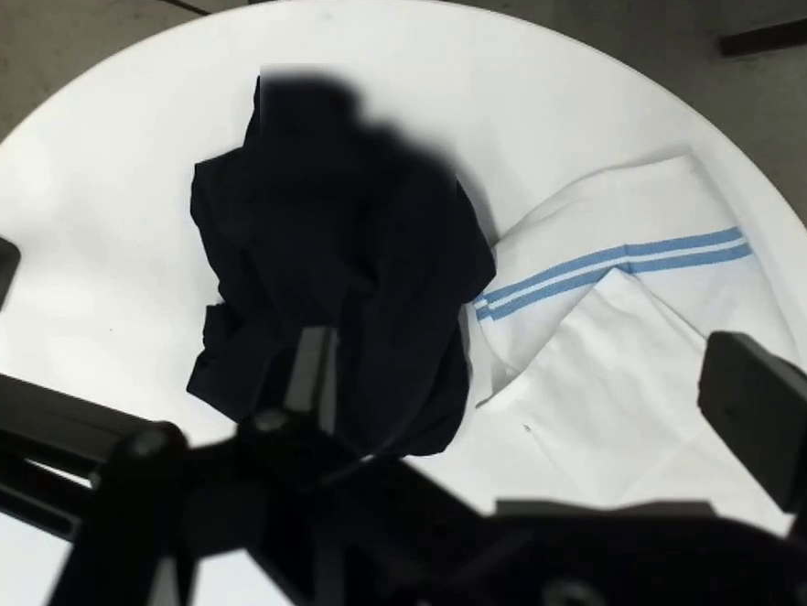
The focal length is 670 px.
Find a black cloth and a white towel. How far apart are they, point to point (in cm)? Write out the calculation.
Black cloth: at (337, 222), depth ≈ 49.5 cm
White towel: at (638, 220), depth ≈ 53.2 cm
Difference across the image ≈ 23.6 cm
Depth difference = 53.2 - 49.5 = 3.7 cm
Distance = sqrt(difference across the image^2 + depth difference^2) = sqrt(23.6^2 + 3.7^2) = 23.9 cm
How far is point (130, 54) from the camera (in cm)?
57.6
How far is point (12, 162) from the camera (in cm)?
60.8
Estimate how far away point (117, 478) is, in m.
0.10
